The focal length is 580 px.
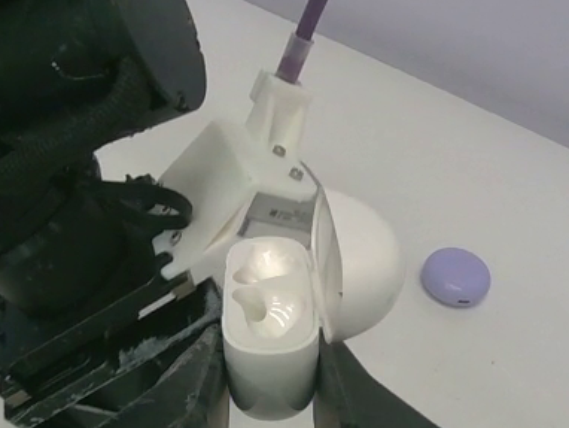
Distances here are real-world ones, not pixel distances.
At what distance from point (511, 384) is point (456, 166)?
0.783ft

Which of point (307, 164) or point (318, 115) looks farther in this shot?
point (318, 115)

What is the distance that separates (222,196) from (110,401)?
99 mm

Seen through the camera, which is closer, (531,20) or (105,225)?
(105,225)

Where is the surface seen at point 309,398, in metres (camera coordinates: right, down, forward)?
(0.005, 0.040, 0.123)

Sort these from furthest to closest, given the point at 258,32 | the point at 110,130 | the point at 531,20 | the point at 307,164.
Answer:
the point at 258,32
the point at 531,20
the point at 307,164
the point at 110,130

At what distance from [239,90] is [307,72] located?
88mm

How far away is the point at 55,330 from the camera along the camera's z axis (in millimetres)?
220

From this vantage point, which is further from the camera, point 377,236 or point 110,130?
point 110,130

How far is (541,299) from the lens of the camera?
0.431 meters

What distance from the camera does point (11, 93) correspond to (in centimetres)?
15.9

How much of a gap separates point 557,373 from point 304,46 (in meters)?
0.283

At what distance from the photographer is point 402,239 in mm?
469

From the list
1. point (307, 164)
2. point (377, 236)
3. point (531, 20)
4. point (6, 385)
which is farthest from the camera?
point (531, 20)

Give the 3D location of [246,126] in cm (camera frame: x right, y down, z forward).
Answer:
(-1.6, -3.7, 25.2)

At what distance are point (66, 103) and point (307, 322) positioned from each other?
3.72 inches

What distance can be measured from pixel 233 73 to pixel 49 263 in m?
0.476

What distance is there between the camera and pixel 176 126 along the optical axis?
564mm

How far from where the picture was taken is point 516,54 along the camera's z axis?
612 mm

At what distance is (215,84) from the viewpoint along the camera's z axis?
633mm

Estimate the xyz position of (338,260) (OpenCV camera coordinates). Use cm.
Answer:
(1.1, 0.9, 11.3)

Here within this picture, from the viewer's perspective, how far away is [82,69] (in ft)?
0.508

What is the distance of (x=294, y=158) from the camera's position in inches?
9.68
